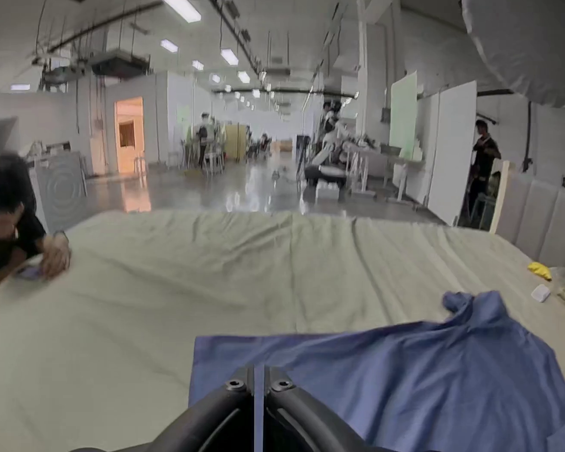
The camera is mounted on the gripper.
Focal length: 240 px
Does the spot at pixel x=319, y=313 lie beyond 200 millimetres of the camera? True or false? true
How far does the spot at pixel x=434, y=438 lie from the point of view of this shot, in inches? In this image, the depth of the spot at pixel x=434, y=438 is roughly 6.8 inches.
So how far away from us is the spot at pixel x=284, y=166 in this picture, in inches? The estimated depth of the spot at pixel x=284, y=166 from the camera is 241.2 inches.
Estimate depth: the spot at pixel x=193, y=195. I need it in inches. The range from the camera to the spot at pixel x=193, y=195 is 146.2 inches.
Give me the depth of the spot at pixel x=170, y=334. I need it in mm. The distance from the camera to the spot at pixel x=170, y=334 is 319 millimetres.
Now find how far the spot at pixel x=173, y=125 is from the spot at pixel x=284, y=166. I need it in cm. Measured point to point, the spot at pixel x=284, y=166 and the spot at pixel x=173, y=125 are 334.5 centimetres apart.
